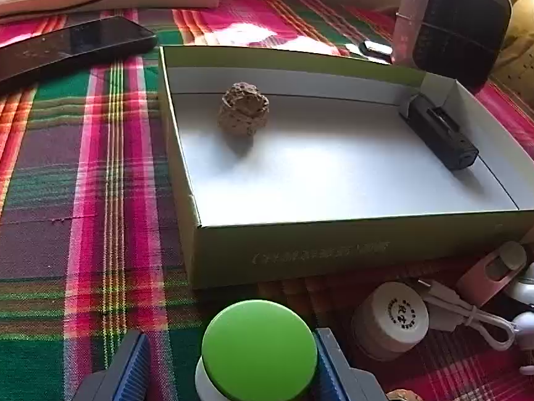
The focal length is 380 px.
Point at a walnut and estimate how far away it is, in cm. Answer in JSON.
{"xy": [243, 109], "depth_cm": 19.0}
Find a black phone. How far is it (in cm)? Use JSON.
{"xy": [55, 53], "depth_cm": 23.8}
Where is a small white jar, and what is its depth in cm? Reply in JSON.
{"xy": [391, 319], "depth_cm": 12.8}
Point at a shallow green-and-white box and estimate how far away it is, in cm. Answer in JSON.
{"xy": [351, 235], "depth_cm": 13.5}
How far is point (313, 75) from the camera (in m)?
0.24
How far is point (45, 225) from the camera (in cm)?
15.6
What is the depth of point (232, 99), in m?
0.19
